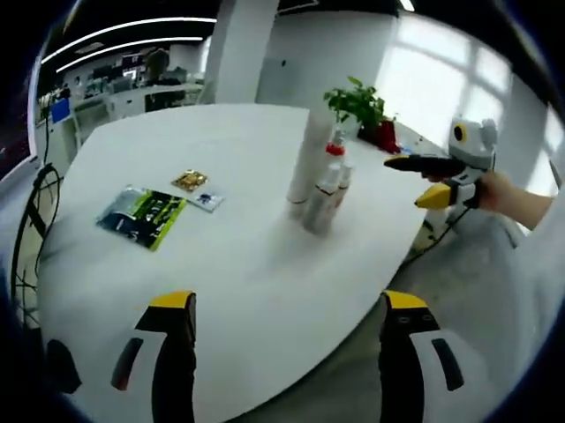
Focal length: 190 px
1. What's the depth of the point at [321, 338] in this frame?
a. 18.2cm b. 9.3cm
a
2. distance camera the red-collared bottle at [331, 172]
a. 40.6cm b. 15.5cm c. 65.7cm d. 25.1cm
d
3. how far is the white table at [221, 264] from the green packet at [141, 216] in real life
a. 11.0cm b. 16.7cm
b
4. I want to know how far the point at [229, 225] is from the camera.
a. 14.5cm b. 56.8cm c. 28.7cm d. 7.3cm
c
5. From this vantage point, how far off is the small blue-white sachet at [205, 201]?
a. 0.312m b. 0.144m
a
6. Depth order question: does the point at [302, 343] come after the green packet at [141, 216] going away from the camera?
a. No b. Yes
a
